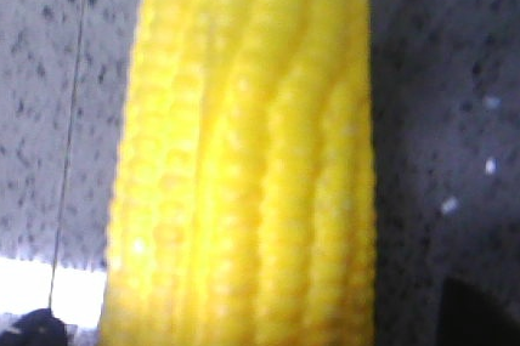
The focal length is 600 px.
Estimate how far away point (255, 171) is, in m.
0.09
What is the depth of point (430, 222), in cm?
13.4
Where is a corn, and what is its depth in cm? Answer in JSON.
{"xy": [237, 340], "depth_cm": 9.3}
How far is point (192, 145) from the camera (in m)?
0.10
